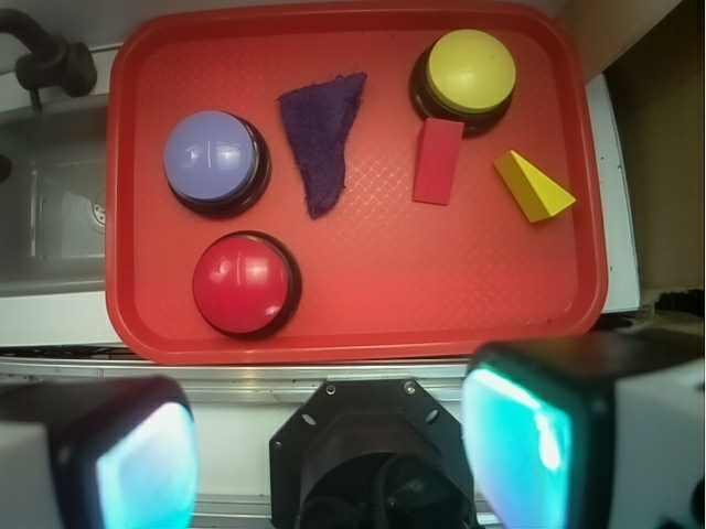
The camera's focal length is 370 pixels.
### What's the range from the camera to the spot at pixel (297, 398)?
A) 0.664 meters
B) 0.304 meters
B)

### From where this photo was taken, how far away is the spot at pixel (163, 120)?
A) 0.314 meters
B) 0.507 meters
A)

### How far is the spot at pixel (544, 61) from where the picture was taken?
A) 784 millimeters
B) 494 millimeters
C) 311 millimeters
C)

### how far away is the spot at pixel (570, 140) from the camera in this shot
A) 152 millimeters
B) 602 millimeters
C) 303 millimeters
C)

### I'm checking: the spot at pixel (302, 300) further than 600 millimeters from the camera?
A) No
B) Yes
A)

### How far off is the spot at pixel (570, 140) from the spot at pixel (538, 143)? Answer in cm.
2.8 centimeters.

